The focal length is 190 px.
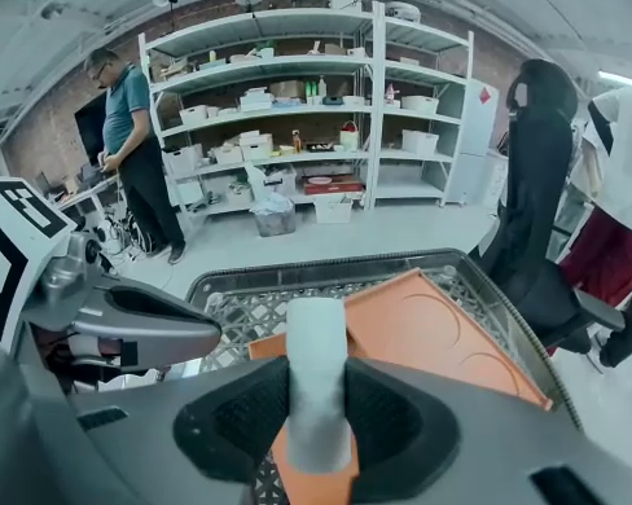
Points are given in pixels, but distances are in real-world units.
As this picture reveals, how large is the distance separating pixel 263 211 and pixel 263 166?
1.784ft

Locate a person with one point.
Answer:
[135,152]

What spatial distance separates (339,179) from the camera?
6.785 ft

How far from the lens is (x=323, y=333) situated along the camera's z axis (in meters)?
0.09

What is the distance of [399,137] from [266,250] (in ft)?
6.84

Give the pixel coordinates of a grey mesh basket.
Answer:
[227,306]

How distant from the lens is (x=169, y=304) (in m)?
0.13

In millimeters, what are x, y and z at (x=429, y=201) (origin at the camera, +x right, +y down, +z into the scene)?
(1418, -653, 2205)

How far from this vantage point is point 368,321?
0.22 meters

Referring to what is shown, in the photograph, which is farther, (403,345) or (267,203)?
(267,203)

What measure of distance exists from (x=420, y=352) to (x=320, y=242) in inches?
57.65

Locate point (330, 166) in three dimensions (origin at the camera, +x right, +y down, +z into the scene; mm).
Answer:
(181, -1062, 2288)

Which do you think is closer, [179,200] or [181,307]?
[181,307]

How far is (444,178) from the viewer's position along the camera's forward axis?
1973mm

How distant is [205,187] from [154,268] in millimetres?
1258

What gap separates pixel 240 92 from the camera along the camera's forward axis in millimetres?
1680

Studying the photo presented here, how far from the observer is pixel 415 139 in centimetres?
169.3

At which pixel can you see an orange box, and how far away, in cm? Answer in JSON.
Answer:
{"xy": [448, 326], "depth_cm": 20.0}

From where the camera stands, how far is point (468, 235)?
65.37 inches

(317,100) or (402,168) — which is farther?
(402,168)
